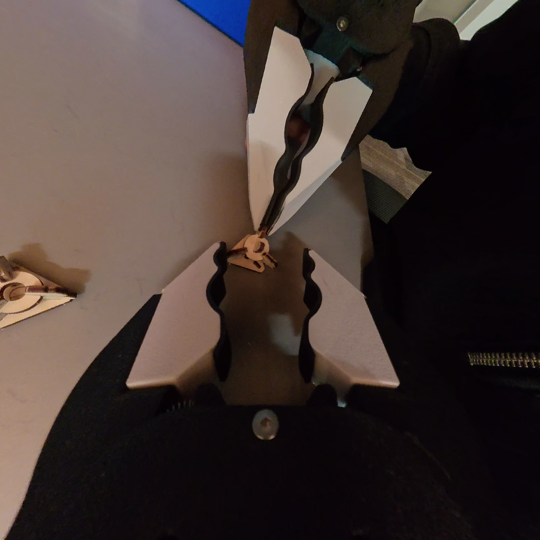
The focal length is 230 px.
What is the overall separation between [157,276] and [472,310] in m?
0.201

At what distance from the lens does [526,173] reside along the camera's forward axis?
5.86 inches

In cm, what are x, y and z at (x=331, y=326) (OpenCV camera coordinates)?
(2.2, 2.0, 7.9)

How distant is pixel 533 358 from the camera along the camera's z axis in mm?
114

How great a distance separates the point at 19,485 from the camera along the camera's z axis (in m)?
0.085

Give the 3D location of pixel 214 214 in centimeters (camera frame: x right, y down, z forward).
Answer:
(-3.9, -4.0, 16.1)

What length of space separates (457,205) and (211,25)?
28.0 centimetres

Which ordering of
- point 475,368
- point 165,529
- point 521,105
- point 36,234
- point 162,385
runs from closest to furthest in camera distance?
1. point 165,529
2. point 162,385
3. point 36,234
4. point 475,368
5. point 521,105

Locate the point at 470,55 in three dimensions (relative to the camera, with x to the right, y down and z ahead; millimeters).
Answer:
(185, -198, 209)

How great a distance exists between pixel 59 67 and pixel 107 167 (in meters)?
0.069

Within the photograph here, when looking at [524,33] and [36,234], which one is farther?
[524,33]

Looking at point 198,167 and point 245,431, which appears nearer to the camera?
point 245,431

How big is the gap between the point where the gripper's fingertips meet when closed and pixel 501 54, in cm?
25.1

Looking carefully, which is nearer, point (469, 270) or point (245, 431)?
point (245, 431)

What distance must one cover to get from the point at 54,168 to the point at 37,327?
0.274ft

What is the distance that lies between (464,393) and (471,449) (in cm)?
11.5

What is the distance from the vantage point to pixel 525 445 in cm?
11.0

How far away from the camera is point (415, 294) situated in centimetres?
17.5

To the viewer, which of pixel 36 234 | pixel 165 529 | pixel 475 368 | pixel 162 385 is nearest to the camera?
pixel 165 529

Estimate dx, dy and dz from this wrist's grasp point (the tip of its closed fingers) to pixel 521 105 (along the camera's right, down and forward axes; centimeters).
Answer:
(18.2, -10.5, 1.2)

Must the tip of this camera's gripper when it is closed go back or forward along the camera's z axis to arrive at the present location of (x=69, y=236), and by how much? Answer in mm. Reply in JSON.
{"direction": "back", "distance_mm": 37}

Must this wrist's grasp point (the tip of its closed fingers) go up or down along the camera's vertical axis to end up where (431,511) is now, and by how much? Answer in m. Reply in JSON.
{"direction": "down", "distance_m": 0.056}

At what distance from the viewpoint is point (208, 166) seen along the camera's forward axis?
0.170m

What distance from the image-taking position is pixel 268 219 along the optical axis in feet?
0.480

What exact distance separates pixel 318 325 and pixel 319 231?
0.143 meters

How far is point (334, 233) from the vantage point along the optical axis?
21.8 centimetres

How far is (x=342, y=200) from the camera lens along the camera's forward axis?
0.240 m
